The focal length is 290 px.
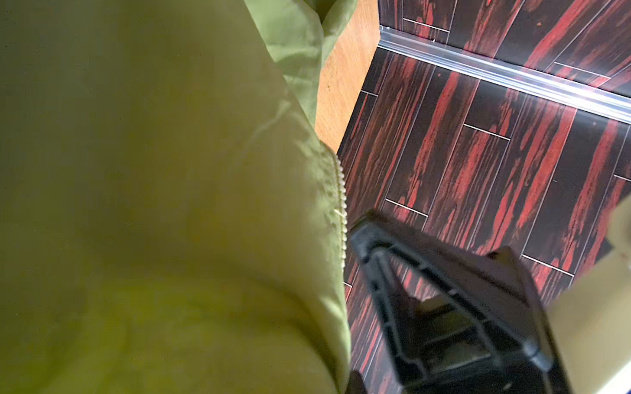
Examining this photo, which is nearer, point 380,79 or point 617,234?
point 617,234

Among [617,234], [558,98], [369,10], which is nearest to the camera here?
[617,234]

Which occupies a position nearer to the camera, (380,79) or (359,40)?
(359,40)

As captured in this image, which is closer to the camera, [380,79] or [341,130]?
[341,130]

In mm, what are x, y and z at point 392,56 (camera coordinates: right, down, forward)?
(201, -336, 769)

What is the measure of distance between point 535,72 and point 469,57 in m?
0.14

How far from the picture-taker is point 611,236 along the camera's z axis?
10.5cm

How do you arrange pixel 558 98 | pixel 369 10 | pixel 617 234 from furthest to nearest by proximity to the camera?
pixel 558 98
pixel 369 10
pixel 617 234

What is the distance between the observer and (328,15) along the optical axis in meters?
0.31

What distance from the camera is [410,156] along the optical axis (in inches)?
28.59

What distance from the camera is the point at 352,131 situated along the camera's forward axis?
0.77m

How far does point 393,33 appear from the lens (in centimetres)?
74.3

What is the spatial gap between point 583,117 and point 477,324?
0.79m

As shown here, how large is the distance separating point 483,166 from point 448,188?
9.2 cm

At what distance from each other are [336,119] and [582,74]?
0.52 meters

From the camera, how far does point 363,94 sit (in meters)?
0.78

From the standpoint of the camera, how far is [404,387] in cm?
12.4

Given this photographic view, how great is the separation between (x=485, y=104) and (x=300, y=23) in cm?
60.4

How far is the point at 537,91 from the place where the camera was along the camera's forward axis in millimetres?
660

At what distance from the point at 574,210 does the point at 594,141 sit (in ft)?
0.50

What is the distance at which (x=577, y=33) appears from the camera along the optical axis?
1.672 feet

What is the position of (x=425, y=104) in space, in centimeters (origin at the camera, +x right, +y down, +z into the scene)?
(27.8, -21.4, 73.2)

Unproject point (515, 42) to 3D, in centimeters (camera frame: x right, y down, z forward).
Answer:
(41.3, -29.7, 59.7)
